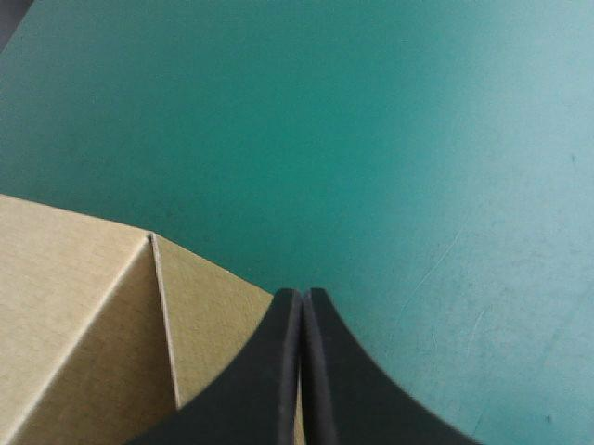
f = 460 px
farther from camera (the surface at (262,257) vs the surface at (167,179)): The surface at (167,179)
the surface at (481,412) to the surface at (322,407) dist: 25.1 centimeters
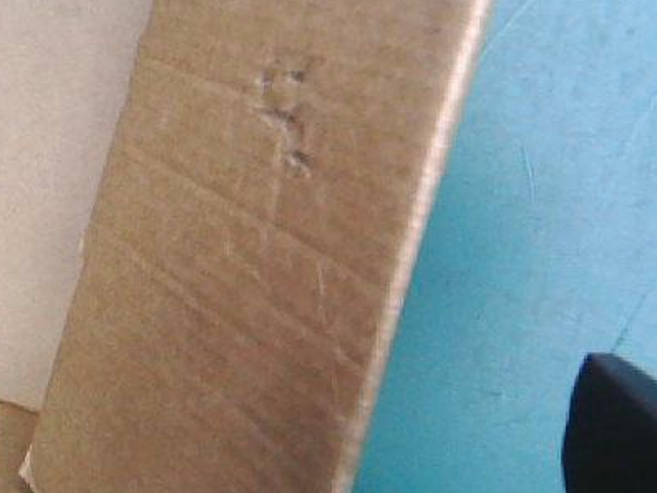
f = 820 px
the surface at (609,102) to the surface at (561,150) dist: 1.7 centimeters
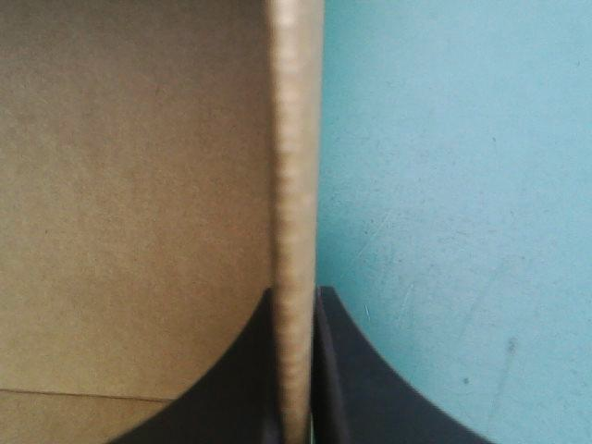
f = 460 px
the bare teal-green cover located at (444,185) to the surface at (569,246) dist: 9.1 centimeters
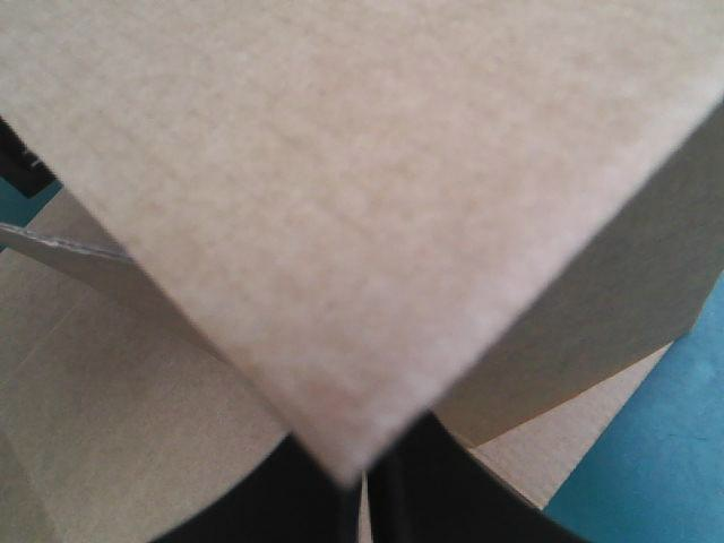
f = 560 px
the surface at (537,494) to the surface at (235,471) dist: 14.7 centimeters
